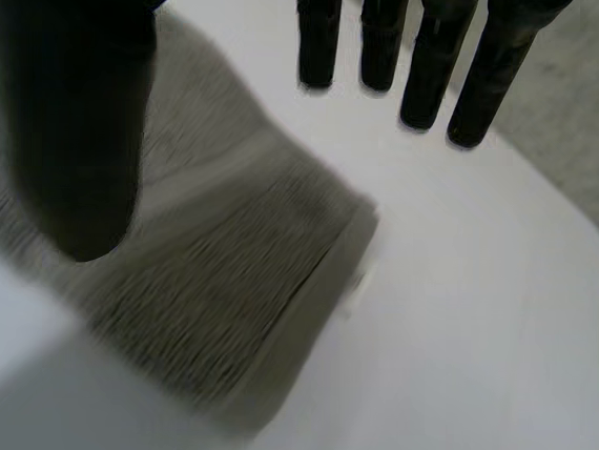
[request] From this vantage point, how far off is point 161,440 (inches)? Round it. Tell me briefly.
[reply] 6 inches from the camera.
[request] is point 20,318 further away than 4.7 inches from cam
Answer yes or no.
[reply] yes
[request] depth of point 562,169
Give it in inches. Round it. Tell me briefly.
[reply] Maybe 23 inches.
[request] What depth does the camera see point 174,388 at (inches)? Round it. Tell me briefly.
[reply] Estimated at 7 inches.
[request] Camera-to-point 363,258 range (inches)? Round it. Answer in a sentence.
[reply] Point 363,258 sits about 11 inches away.
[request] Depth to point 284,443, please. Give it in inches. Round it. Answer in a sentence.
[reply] I'd say 7 inches.
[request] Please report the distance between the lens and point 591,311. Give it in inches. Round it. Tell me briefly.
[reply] About 17 inches from the camera.
